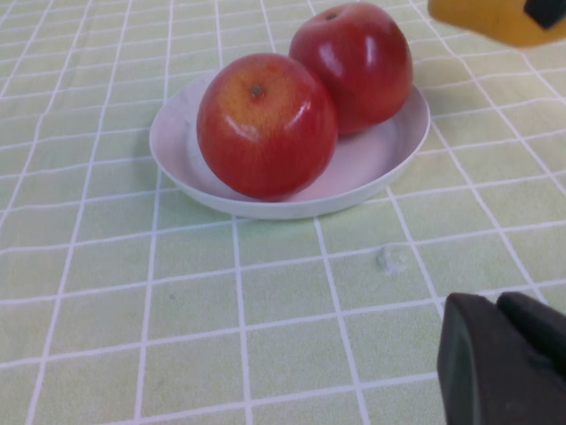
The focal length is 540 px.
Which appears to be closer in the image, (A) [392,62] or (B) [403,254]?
(B) [403,254]

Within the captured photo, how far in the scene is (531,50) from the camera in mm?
438

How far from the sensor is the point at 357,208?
321 millimetres

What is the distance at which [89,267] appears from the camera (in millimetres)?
307

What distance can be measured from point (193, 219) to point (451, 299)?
0.236 m

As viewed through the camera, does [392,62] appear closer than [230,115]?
No

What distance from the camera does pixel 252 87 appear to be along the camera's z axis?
0.280 m

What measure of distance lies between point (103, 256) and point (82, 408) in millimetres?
95

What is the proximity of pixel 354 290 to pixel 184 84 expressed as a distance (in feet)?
0.859

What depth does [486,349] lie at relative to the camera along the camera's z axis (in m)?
0.086

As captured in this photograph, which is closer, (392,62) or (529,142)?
(392,62)

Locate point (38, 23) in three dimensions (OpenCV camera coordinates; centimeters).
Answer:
(-26.5, -20.5, 59.1)

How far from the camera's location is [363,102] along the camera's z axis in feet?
1.069

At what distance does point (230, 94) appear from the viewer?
0.280m

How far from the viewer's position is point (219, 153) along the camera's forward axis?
0.287m

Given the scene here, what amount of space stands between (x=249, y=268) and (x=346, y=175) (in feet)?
0.304

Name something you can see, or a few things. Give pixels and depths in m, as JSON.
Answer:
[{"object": "gripped banana", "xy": [497, 20], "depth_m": 0.285}]

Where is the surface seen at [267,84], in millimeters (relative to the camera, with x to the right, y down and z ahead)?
(-8, -66, 280)
